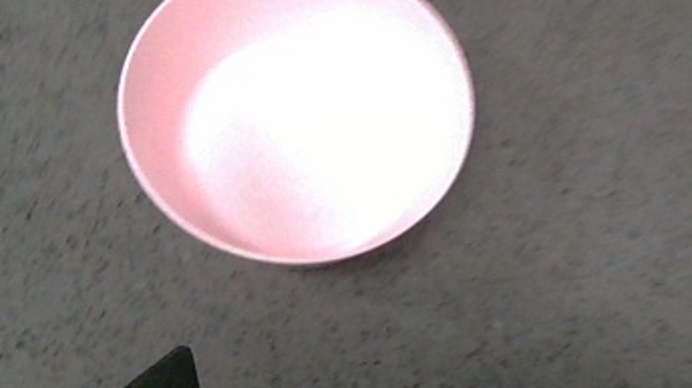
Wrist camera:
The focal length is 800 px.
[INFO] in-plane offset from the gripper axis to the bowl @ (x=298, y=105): left 6.7 centimeters, then down 6.4 centimeters
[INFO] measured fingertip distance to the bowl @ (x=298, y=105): 24.1 centimeters
